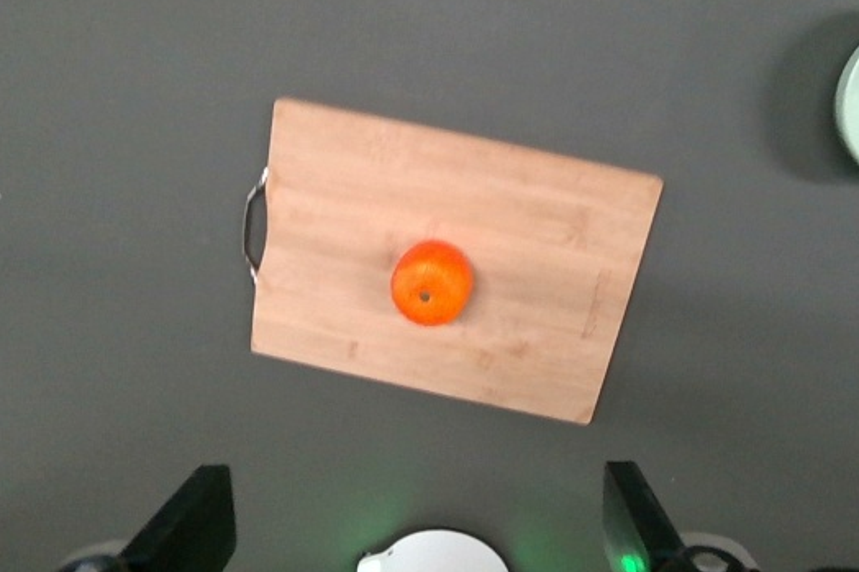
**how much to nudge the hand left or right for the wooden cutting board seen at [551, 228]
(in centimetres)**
8.8 centimetres to the right

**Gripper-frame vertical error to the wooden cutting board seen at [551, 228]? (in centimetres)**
5.9 centimetres up

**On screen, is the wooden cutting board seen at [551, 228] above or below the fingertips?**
Above

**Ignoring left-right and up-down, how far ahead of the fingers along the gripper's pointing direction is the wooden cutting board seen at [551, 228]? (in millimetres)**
389 millimetres

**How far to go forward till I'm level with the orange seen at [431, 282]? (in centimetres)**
34.7 centimetres

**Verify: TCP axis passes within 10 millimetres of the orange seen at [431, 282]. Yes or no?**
No

